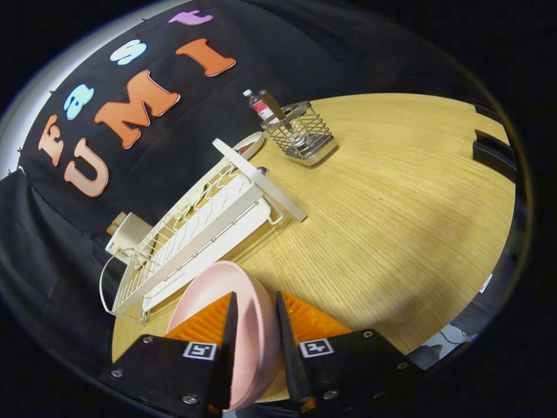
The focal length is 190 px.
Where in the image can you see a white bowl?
(249,144)

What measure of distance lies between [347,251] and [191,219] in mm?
410

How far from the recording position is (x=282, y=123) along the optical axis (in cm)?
23.6

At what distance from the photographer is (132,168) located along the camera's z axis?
0.652 metres

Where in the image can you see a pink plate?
(246, 342)

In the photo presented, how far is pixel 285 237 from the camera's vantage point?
0.227 meters

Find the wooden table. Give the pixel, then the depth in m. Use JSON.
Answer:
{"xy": [397, 220], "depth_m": 0.146}

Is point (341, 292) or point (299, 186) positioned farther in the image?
point (299, 186)

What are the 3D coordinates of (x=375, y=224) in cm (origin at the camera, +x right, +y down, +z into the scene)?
(9.1, 1.5, 16.0)

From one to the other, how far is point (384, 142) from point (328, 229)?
0.176 metres

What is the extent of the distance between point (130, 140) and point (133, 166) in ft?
0.459

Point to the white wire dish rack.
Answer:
[200, 232]

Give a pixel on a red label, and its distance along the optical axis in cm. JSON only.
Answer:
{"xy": [257, 105], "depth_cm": 54.3}

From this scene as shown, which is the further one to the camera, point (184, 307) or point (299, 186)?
point (299, 186)

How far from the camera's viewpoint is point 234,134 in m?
0.741

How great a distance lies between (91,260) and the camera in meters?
0.605

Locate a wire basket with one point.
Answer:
(301,133)

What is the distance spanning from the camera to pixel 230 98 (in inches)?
25.90

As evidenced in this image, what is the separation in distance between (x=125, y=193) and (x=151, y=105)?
1.597ft

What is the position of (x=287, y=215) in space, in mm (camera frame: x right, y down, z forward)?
(12, 9, 256)

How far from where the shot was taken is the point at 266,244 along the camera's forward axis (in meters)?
0.239

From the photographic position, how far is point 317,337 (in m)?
0.077
